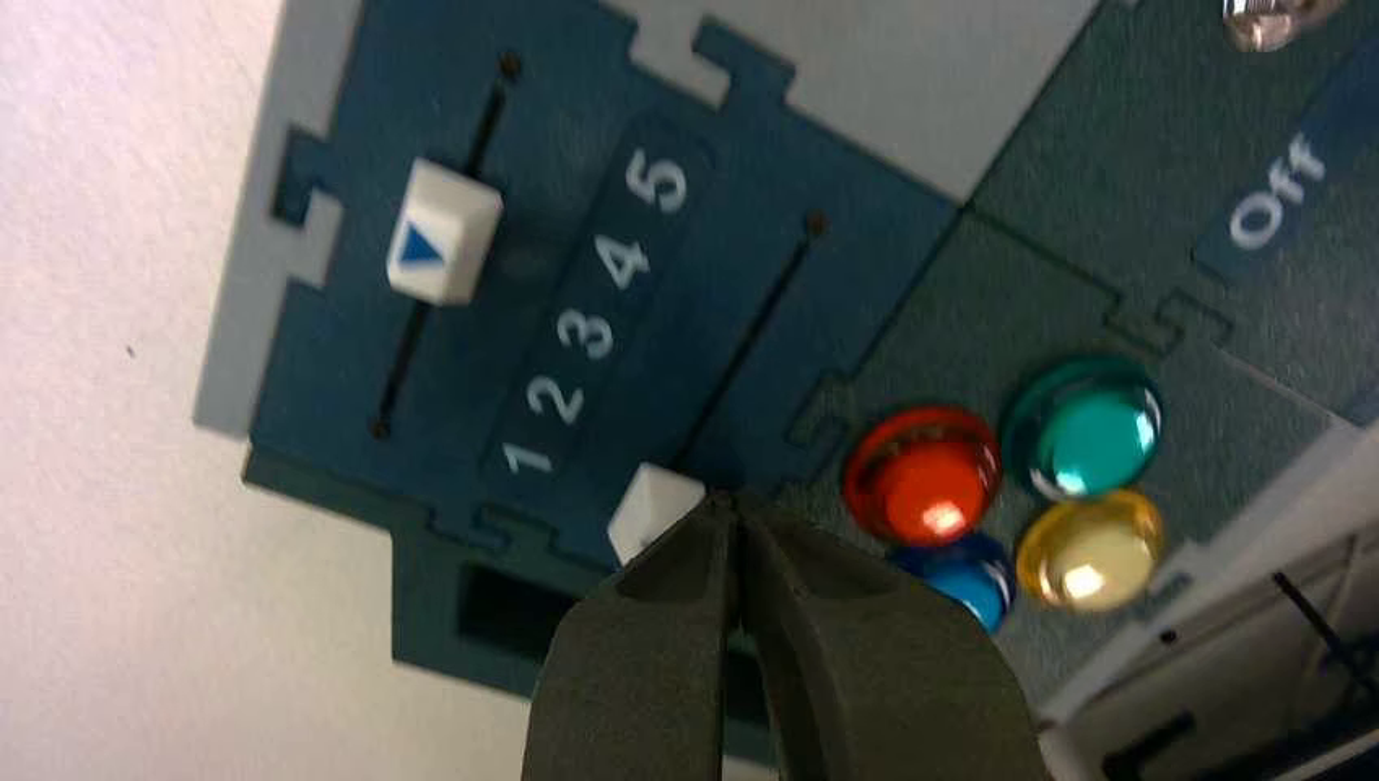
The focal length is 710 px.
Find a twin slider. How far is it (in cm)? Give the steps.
Pixel: (443, 230)
Endpoints: (420, 300), (462, 174)
Apparent span = √((462 − 420)² + (300 − 174)²) = 133 px
Actual span ≈ 2.1 cm
Distance from the camera = focal length × actual span ÷ apparent span = 710 × 2.1 ÷ 133 = 11.2 cm
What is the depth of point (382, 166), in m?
0.114
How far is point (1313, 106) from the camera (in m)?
0.117
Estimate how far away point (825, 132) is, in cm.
11.5
